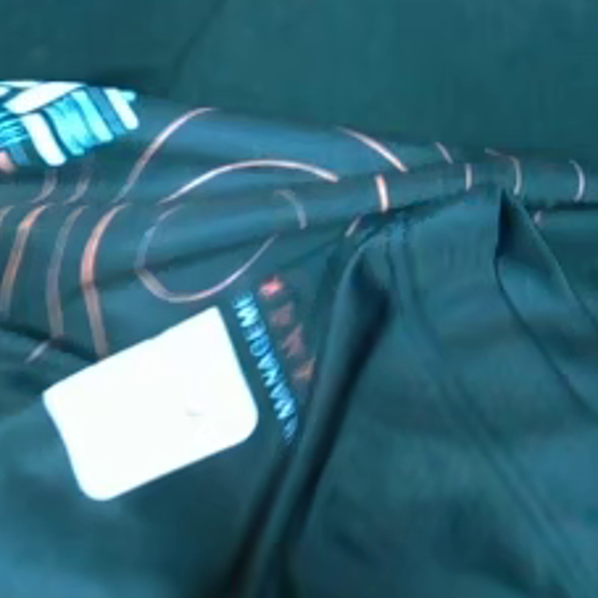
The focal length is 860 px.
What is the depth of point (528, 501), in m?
0.16
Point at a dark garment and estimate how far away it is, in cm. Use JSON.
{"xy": [475, 338], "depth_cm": 16.1}
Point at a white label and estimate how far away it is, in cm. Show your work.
Location: (154, 409)
Edges: (67, 445), (241, 369)
Size in pixels = √((241 - 67)² + (445 - 369)²) = 190 px
True size ≈ 3.8 cm
Depth = focal length · true size / size in pixels = 860 · 3.8 / 190 = 17.2 cm
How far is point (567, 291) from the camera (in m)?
0.16
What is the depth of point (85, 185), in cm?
17.8
